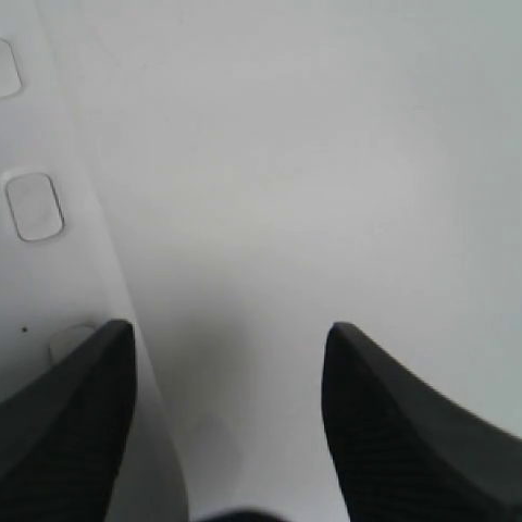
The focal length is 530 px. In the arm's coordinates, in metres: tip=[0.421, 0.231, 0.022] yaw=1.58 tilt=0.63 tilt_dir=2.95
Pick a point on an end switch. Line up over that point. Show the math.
End switch: pixel (66, 339)
Spot straight below the gripper: (205, 385)
Gap right in the image ≈ -0.038 m
Gap up in the image ≈ 0.011 m
Image right, in the arm's axes = (cos(yaw), sin(yaw)) = (cos(1.58), sin(1.58)) = (-0.009, 1.000)
Image up, in the arm's axes = (-sin(yaw), cos(yaw)) = (-1.000, -0.009)
Move = gap right × image right + gap up × image up = -0.038 × (-0.009, 1.000) + 0.011 × (-1.000, -0.009) = (-0.011, -0.038) m
Goal = tip + move = (0.421, 0.231) + (-0.011, -0.038) = (0.410, 0.193) m
Length of the move = √((-0.011)² + (-0.038)²) = 0.040 m
Lined up to begin with (within 0.02 m)? 0.040 ≥ 0.02, so no
